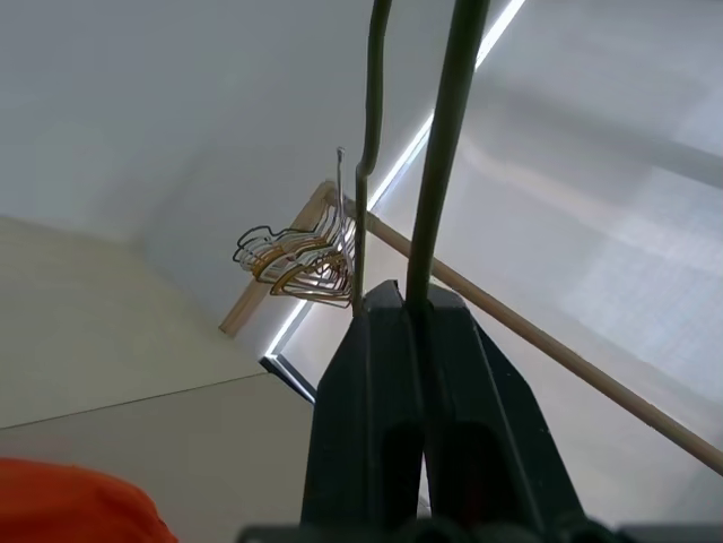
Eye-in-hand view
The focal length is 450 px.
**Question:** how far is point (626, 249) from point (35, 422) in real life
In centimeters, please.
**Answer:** 140.0

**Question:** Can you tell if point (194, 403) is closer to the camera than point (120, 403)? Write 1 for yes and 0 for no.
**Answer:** 0

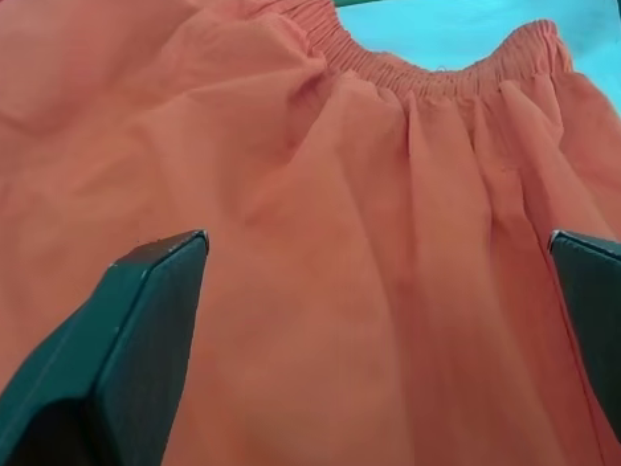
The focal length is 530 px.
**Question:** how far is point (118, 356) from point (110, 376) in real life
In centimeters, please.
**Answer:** 0.3

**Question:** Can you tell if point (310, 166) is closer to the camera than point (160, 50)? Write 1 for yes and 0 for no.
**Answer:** 1

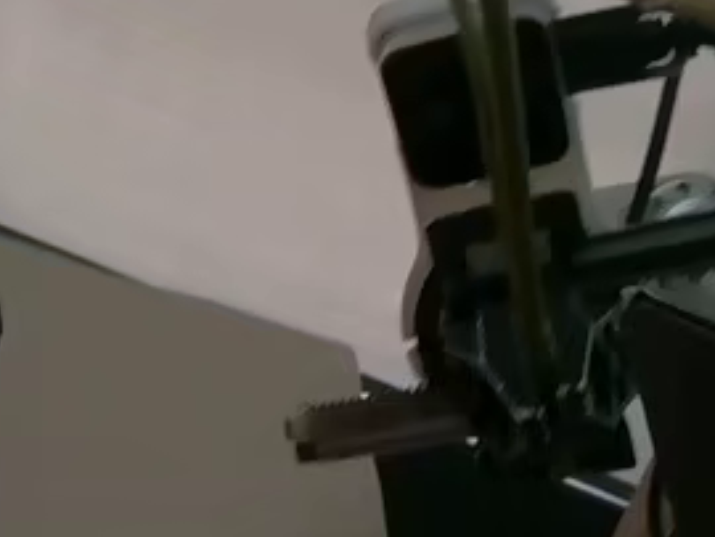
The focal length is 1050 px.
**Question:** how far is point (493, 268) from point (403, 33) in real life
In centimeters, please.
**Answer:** 6.3

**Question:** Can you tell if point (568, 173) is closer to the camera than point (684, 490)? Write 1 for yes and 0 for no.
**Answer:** 0

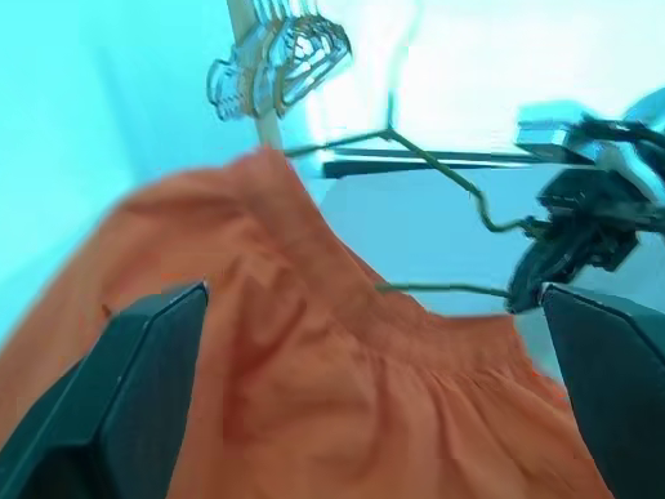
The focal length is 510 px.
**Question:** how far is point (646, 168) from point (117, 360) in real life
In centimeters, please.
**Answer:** 34.1

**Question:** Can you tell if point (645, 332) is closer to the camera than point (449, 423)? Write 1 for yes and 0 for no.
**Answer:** 1

